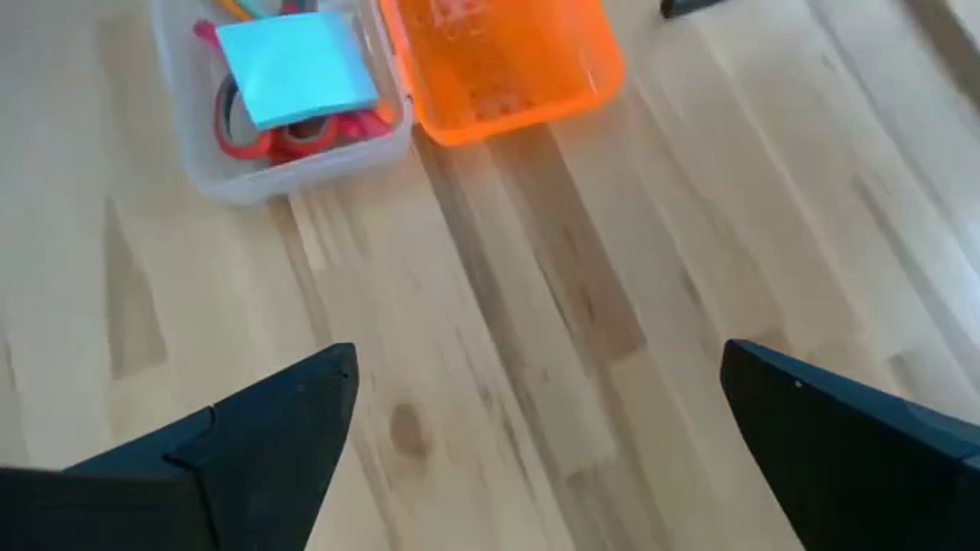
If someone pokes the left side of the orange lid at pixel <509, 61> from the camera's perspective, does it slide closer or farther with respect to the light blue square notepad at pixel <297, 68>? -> Farther
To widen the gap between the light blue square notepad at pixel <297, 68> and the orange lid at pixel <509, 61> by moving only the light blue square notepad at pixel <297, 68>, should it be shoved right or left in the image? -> Left
